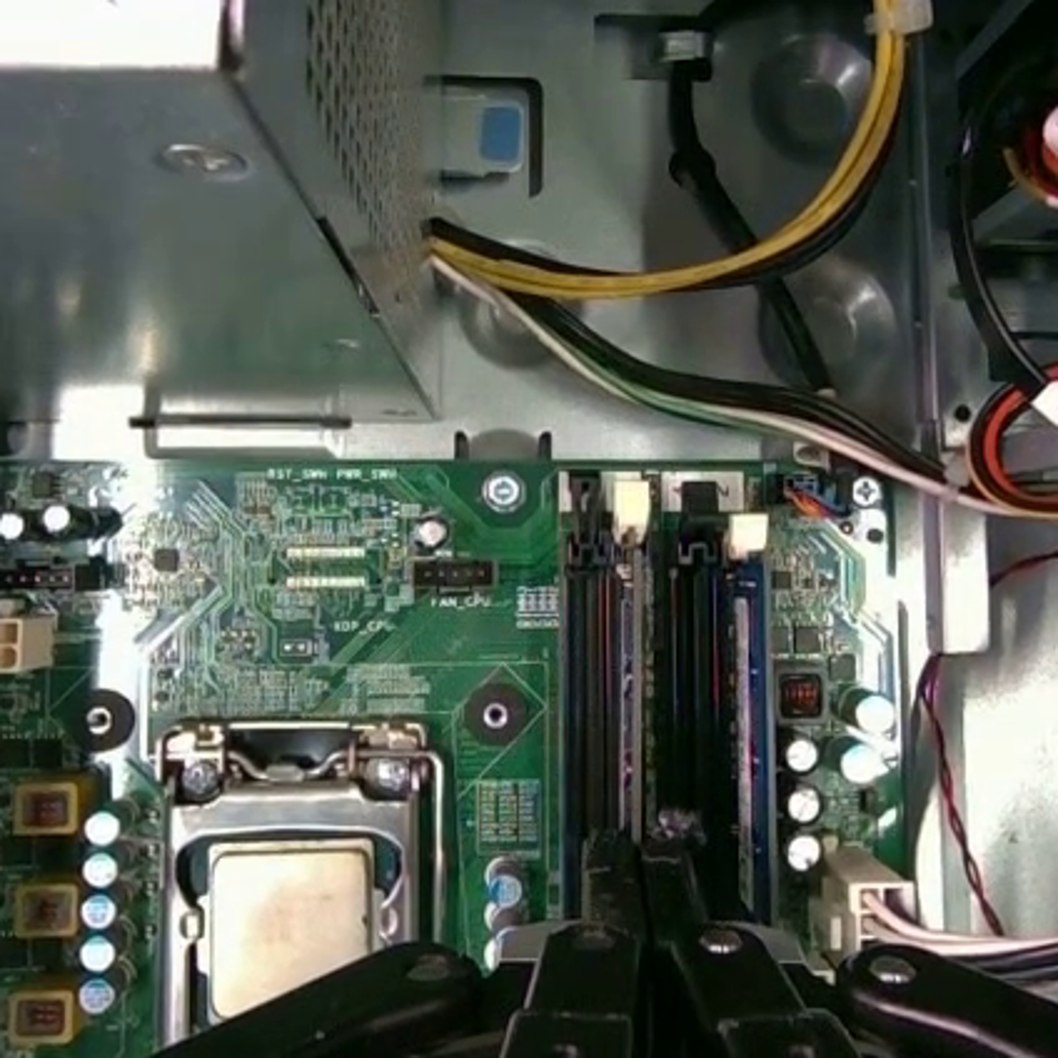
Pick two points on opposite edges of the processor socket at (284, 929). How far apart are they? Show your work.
Real span ≈ 2.9 cm
Endpoints: (210, 929), (373, 929)
Span in the image = 373 - 210 = 163 px
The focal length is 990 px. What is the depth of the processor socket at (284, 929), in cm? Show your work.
Distance = focal length × real span / span in the image = 990 × 2.9 / 163 = 17.6 cm
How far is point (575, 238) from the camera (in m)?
0.21
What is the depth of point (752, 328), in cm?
21.2
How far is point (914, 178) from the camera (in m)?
0.21
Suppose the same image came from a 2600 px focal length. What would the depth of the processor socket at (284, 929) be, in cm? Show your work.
Distance = focal length × real span / span in the image = 2600 × 2.9 / 163 = 46.3 cm
